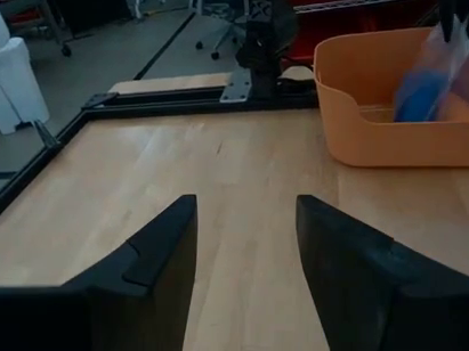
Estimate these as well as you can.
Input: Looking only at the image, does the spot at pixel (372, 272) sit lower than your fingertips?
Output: Yes.
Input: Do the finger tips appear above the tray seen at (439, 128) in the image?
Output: No.
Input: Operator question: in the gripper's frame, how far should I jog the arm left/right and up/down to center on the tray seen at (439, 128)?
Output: The gripper should go 0.236 meters right and 0.060 meters down.
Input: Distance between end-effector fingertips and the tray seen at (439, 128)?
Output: Close to 0.378 meters.
